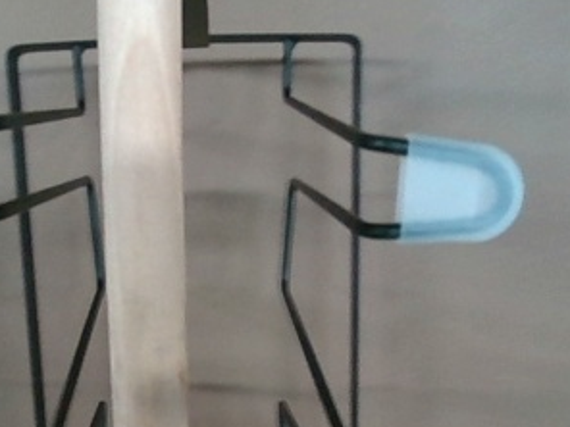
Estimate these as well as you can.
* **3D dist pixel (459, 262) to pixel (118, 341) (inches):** 9.2
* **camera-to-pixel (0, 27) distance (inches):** 12.4
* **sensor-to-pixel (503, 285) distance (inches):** 13.2
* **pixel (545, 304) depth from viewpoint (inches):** 13.3
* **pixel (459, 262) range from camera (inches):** 13.2
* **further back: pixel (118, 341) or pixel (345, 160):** pixel (345, 160)
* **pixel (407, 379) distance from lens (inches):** 13.3
